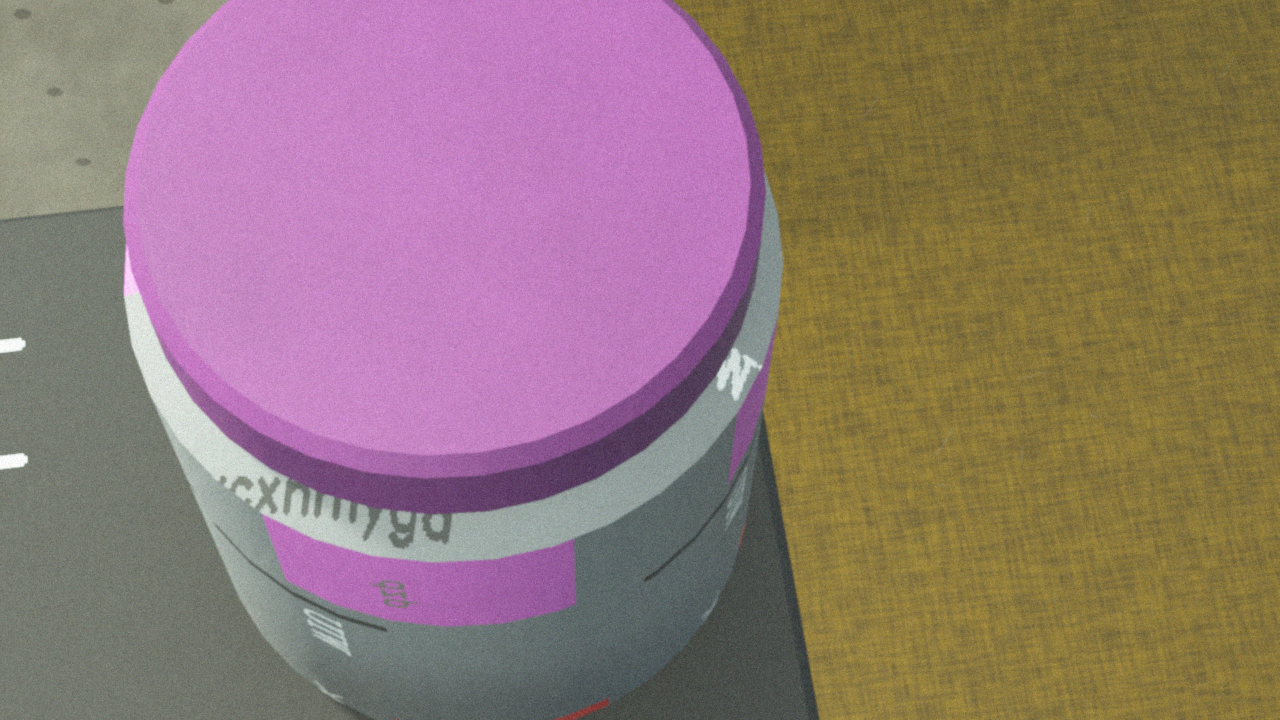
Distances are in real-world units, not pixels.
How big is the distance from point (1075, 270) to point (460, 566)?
89.6 cm

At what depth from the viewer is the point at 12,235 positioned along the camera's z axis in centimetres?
37.5

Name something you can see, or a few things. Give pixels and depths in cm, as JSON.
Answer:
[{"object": "jar", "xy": [459, 336], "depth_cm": 25.5}]

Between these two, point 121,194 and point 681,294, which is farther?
point 121,194

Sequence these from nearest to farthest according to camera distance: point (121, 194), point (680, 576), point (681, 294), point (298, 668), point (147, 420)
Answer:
1. point (681, 294)
2. point (680, 576)
3. point (298, 668)
4. point (147, 420)
5. point (121, 194)

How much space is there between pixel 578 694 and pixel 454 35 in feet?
0.338

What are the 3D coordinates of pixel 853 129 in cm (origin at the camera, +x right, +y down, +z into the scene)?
(11.3, -12.2, 116.0)

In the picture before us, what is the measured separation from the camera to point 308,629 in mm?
305

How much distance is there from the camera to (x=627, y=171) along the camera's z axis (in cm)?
26.6

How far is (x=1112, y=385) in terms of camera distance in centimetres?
109.6

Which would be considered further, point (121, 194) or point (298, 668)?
point (121, 194)

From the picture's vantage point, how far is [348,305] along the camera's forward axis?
0.843 ft

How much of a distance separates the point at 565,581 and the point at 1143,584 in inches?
32.11

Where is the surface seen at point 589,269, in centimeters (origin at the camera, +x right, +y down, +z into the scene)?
(-0.6, -1.1, 26.0)

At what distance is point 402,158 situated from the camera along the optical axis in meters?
0.266

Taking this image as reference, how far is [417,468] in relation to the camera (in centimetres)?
24.9

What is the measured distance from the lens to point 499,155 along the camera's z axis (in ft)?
0.874

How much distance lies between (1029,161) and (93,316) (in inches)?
33.24
